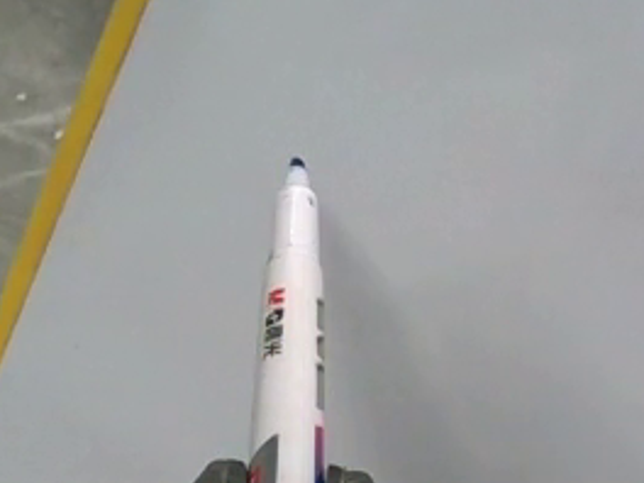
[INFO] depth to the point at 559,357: 24.5 cm
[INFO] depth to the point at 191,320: 24.4 cm
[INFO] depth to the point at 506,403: 25.1 cm
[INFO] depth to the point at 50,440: 26.3 cm
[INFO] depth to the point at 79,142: 22.8 cm
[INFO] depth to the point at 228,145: 22.4 cm
